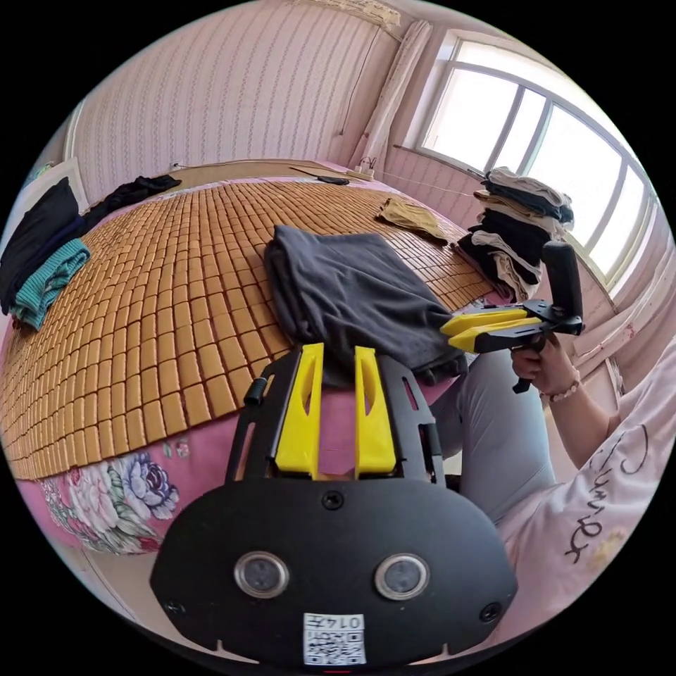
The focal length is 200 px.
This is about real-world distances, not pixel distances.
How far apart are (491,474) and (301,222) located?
656 millimetres

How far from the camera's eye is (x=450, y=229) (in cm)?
74.9

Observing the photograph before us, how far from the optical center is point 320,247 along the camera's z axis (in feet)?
1.026

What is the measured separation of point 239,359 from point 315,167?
150.5 cm

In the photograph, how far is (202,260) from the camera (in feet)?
0.851

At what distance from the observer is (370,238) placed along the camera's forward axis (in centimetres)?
36.2

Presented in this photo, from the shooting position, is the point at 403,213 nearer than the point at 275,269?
No

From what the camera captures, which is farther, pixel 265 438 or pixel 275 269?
pixel 275 269

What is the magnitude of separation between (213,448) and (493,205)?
811mm

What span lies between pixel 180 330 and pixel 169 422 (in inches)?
4.10

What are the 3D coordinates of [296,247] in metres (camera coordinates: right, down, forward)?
(-0.062, -0.137, 0.257)

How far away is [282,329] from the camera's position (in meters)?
0.214

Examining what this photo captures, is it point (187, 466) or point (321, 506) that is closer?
point (321, 506)

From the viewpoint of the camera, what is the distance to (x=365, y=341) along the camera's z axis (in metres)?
0.208

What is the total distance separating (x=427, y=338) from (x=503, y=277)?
411 millimetres

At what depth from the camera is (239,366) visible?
17.6 centimetres

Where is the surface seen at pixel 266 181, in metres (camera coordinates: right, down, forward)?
(-0.305, -0.678, 0.623)

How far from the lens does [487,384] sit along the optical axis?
32.5cm

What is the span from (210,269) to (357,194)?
727 mm

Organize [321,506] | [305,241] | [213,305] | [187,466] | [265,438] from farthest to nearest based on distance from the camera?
1. [305,241]
2. [213,305]
3. [187,466]
4. [265,438]
5. [321,506]

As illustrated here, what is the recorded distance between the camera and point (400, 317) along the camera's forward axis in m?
0.250

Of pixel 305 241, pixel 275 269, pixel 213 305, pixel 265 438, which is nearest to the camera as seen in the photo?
pixel 265 438

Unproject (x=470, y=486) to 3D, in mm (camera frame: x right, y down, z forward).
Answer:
(249, 270, 267)
